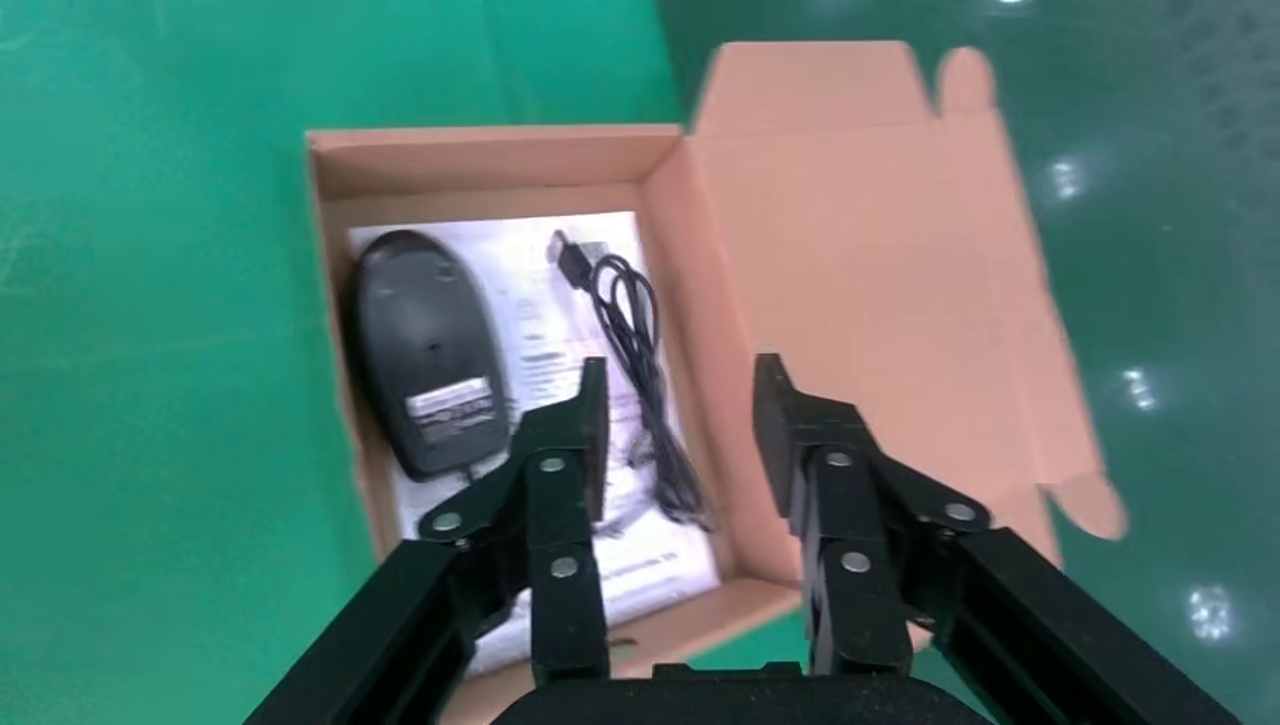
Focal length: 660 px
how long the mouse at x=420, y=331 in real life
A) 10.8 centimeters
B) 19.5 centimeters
A)
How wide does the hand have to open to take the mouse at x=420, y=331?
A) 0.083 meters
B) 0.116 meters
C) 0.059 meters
C)
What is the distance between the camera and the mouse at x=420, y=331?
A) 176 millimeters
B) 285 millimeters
B)
